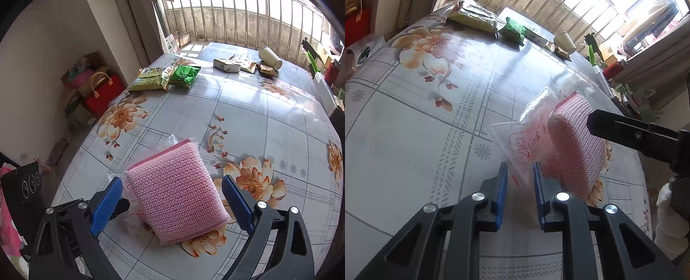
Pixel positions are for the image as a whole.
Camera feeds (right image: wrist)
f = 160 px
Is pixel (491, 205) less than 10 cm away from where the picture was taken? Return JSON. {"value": true}
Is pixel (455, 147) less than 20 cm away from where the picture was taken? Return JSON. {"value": true}
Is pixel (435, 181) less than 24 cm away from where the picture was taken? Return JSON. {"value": true}
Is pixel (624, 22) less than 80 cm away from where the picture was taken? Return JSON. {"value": false}
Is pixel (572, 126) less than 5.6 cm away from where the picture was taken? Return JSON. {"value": false}
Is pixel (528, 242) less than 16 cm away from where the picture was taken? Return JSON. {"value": true}
